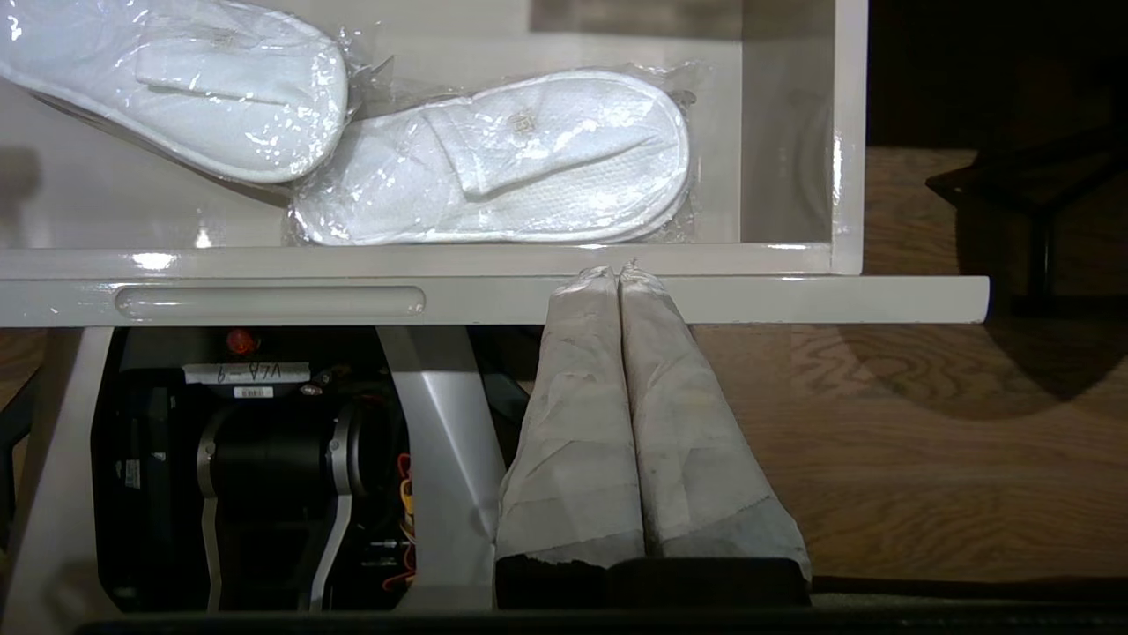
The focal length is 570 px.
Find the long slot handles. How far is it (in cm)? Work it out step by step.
Location: (268, 301)
Endpoints: (115, 306), (424, 305)
Size in pixels = sqrt((424 - 115)^2 + (306 - 305)^2) = 309 px
Actual size ≈ 11.8 cm
Depth = focal length * actual size / size in pixels = 570 * 11.8 / 309 = 21.8 cm
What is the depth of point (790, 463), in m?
0.807
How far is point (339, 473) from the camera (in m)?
0.600
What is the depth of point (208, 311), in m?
0.215
